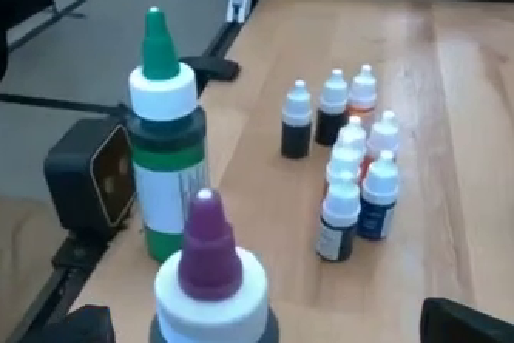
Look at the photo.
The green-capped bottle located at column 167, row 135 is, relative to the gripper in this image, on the left.
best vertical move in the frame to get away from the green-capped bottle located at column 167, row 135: down
